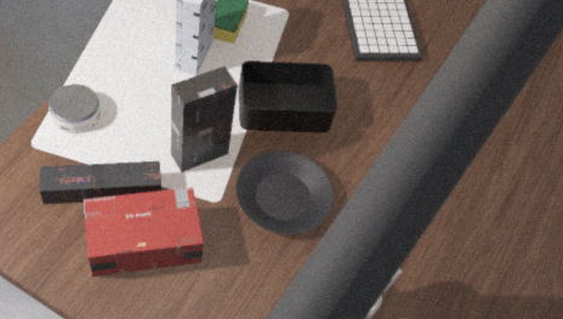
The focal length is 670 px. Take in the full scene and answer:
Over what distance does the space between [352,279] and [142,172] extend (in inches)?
29.64

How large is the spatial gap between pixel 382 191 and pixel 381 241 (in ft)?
0.09

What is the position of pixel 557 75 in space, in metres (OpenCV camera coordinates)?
(0.528, -0.159, 1.357)

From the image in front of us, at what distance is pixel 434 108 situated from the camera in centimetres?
36.2

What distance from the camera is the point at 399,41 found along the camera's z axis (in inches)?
52.24

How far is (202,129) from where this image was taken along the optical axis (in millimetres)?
1038

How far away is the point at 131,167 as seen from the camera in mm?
1052

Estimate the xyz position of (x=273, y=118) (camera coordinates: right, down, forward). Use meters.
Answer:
(-0.014, -0.070, 1.154)

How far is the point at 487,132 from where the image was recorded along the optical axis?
14.38 inches

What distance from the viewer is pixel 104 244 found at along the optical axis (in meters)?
0.94

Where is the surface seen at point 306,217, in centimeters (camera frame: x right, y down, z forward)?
(4.0, 9.4, 108.4)

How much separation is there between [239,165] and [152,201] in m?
0.19

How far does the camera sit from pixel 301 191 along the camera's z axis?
3.667 ft

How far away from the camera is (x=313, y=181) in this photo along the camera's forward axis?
1.12 meters

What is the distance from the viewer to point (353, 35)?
4.343 ft
